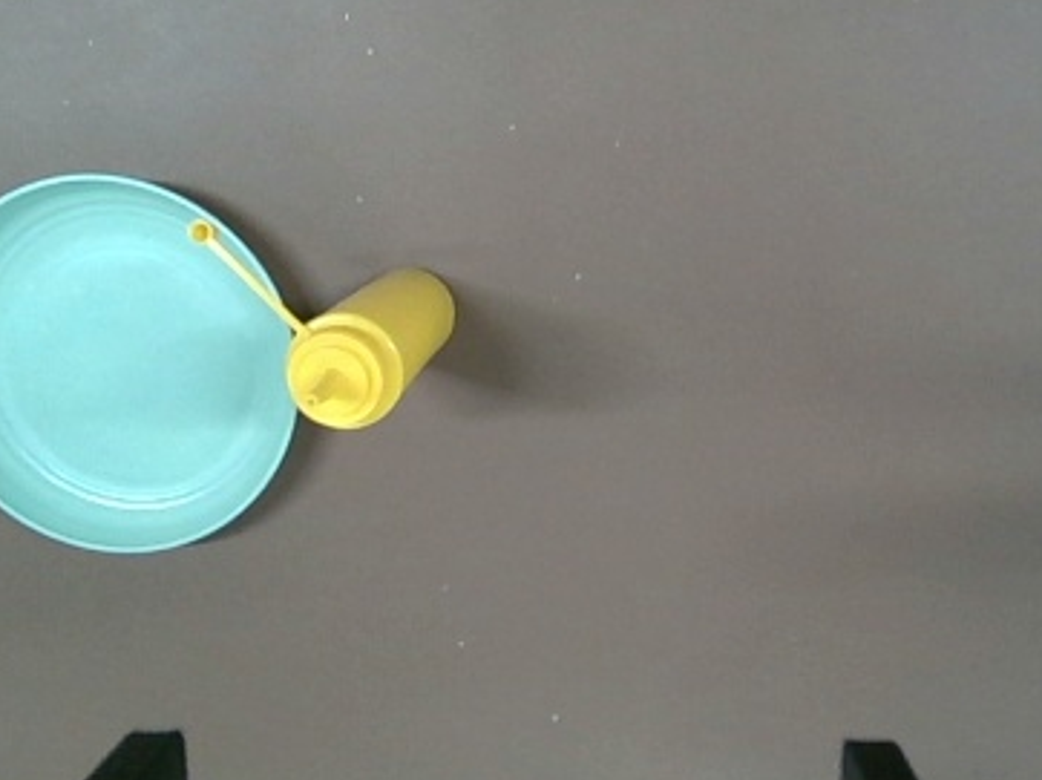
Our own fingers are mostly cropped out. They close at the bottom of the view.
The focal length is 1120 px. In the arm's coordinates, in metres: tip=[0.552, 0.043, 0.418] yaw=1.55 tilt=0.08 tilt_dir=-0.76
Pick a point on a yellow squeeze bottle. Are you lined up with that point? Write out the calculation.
Yellow squeeze bottle: pixel (369, 352)
Going straight down, the gripper lands at: (612, 332)
Offset right in the picture ≈ -0.088 m
Offset up in the picture ≈ 0.015 m
Picture right, in the arm's axes = (cos(yaw), sin(yaw)) = (cos(1.55), sin(1.55)) = (0.021, 1.000)
Picture up, in the arm's axes = (-sin(yaw), cos(yaw)) = (-1.000, 0.021)
Move = offset right × picture right + offset up × picture up = -0.088 × (0.021, 1.000) + 0.015 × (-1.000, 0.021) = (-0.017, -0.088) m
New position = tip + move = (0.552, 0.043) + (-0.017, -0.088) = (0.535, -0.045) m
Length of the move = √((-0.017)² + (-0.088)²) = 0.090 m
Lined up (within 0.02 m)? 0.090 ≥ 0.02, so no
